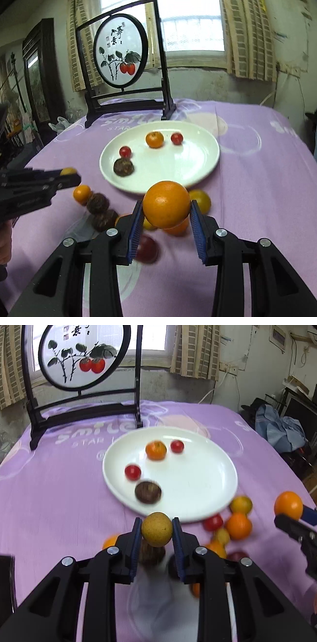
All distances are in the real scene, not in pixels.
Please estimate how far point <280, 182> lies from point <115, 43>. A rough figure will do. Tell me briefly.

Just about 62 centimetres.

Say the depth of point <218, 127>. A rough figure will do. Answer in a sentence.

I'd say 39 centimetres.

closest to cam between point <209, 150> and the orange at <166, 204>? Answer in a sentence.

That's the orange at <166, 204>.

